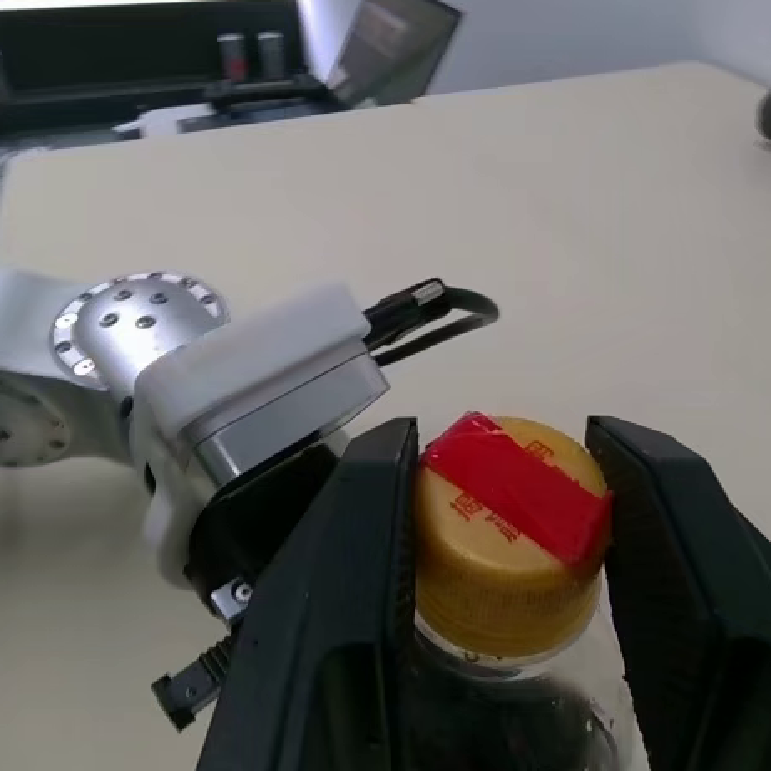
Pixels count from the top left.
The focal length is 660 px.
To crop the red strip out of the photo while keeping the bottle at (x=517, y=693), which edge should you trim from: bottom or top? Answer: top
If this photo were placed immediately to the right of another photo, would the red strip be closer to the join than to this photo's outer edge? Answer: no
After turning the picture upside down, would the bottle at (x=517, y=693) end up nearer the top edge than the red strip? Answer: yes
